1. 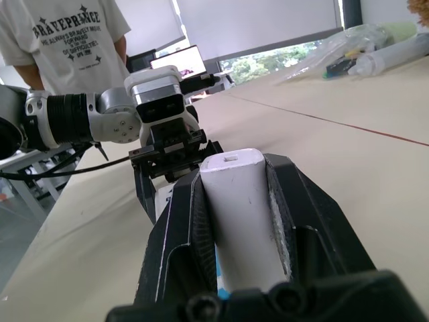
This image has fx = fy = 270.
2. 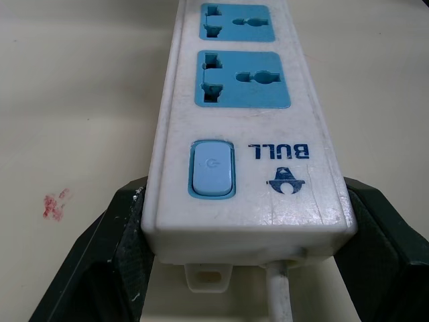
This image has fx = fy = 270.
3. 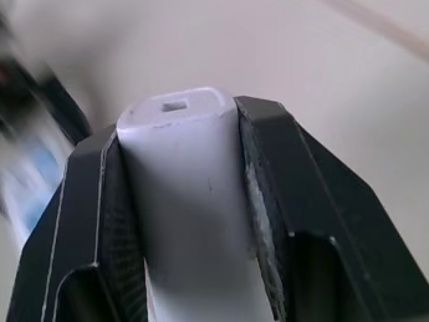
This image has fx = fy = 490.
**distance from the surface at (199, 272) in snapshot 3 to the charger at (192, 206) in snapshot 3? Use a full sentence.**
Measured point to point, the surface at (199, 272) in snapshot 3 and the charger at (192, 206) in snapshot 3 are 1.3 cm apart.

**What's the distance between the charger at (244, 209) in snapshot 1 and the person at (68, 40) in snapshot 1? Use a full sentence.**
As the crow flies, the charger at (244, 209) in snapshot 1 to the person at (68, 40) in snapshot 1 is 113.9 cm.

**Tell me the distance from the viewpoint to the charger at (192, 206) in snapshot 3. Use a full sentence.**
The range from the camera to the charger at (192, 206) in snapshot 3 is 8.5 cm.

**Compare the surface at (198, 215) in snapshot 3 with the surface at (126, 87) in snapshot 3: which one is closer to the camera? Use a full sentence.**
Out of the surface at (198, 215) in snapshot 3 and the surface at (126, 87) in snapshot 3, closest to the camera is the surface at (198, 215) in snapshot 3.

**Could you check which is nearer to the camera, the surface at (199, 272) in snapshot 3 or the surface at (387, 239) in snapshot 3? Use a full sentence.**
Between the surface at (199, 272) in snapshot 3 and the surface at (387, 239) in snapshot 3, the one closer to the camera is the surface at (387, 239) in snapshot 3.

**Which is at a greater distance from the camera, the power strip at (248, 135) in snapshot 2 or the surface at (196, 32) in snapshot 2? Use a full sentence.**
Of the power strip at (248, 135) in snapshot 2 and the surface at (196, 32) in snapshot 2, the one farther from the camera is the surface at (196, 32) in snapshot 2.

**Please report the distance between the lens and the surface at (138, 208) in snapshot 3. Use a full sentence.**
From the lens, the surface at (138, 208) in snapshot 3 is about 8.6 cm away.

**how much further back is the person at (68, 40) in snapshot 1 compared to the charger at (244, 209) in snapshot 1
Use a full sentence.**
Behind the charger at (244, 209) in snapshot 1, at a greater camera distance, sits the person at (68, 40) in snapshot 1, by 89.0 cm.

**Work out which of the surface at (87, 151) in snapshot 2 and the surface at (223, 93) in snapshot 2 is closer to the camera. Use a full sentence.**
Checking the surface at (87, 151) in snapshot 2 against the surface at (223, 93) in snapshot 2, the one with less depth is the surface at (223, 93) in snapshot 2.

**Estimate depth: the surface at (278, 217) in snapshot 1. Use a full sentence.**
Along the camera's viewing axis, the surface at (278, 217) in snapshot 1 is 7.3 cm out.

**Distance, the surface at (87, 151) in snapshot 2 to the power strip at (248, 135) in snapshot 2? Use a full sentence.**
The power strip at (248, 135) in snapshot 2 lies at a distance from the surface at (87, 151) in snapshot 2 of about 7.6 cm.

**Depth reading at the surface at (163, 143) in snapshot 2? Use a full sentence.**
The camera is separated from the surface at (163, 143) in snapshot 2 by 8.1 cm.

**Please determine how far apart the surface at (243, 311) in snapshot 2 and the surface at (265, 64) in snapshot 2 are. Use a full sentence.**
The surface at (243, 311) in snapshot 2 and the surface at (265, 64) in snapshot 2 sit about 8.9 cm from each other.

